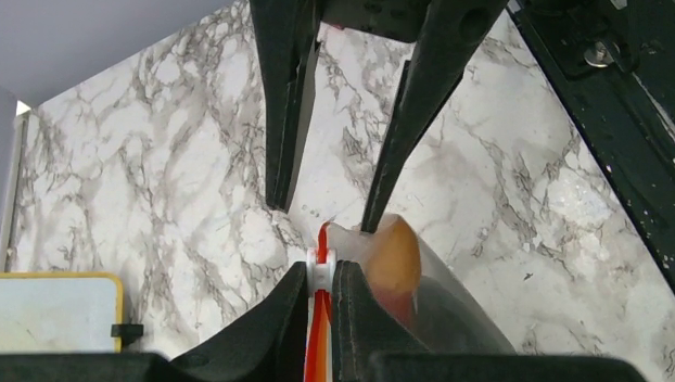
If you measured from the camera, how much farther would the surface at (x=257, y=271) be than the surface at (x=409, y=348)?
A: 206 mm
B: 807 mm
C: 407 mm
C: 407 mm
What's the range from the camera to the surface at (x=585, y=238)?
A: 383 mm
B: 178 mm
A: 383 mm
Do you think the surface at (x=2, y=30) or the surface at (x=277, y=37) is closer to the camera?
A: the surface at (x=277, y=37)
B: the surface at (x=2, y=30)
A: the surface at (x=277, y=37)
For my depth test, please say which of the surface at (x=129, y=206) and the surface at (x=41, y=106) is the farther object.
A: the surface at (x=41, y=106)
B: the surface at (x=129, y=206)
A: the surface at (x=41, y=106)
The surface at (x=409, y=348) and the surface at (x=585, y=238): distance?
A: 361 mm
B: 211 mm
A: 361 mm
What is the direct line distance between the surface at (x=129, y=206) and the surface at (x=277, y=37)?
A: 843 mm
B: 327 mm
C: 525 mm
C: 525 mm
